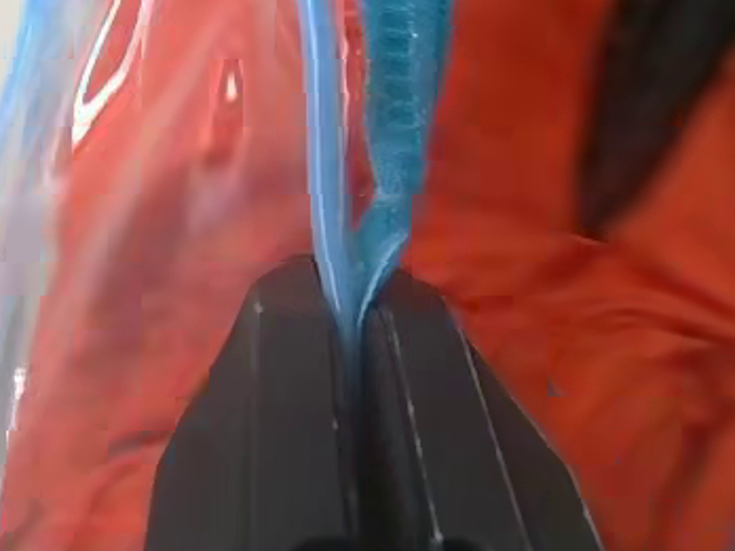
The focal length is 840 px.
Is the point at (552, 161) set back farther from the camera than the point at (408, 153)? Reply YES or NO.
YES
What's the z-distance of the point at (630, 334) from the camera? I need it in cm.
13
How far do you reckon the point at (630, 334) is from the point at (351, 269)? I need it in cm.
7
